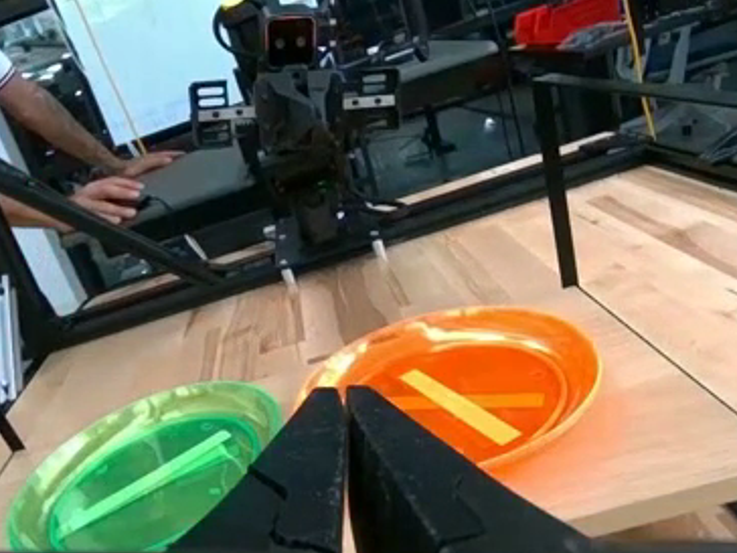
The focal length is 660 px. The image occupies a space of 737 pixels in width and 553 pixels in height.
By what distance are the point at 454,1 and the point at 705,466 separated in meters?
3.862

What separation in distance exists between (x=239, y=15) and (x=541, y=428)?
0.479 m

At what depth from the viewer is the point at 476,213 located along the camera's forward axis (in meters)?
0.782

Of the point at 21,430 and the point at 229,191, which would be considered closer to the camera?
the point at 21,430

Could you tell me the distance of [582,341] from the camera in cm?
35.1

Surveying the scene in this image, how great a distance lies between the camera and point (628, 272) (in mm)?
552

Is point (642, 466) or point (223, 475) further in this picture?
point (223, 475)

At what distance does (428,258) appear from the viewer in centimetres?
70.1

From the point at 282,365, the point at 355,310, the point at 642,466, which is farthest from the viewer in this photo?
the point at 355,310

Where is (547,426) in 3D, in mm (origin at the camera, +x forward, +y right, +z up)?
(308, 79, -68)

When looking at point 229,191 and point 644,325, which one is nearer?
point 644,325

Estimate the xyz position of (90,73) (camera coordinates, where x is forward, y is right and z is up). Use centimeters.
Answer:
(334.1, -146.6, 106.8)

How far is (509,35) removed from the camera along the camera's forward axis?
334.0cm

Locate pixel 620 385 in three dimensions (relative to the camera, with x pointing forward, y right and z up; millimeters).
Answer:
(337, 121, -54)

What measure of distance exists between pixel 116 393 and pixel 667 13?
2.574 metres

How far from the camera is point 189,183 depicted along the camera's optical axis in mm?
1196

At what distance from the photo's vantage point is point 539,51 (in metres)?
2.835

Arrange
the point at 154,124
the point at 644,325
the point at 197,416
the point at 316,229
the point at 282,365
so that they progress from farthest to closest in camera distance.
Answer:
the point at 154,124, the point at 316,229, the point at 282,365, the point at 644,325, the point at 197,416

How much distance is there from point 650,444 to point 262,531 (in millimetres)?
270

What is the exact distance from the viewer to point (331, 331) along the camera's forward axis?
0.597 m

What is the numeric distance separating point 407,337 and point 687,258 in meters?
0.265

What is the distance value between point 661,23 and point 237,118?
7.980 ft

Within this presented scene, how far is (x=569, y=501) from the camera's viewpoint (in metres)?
0.272
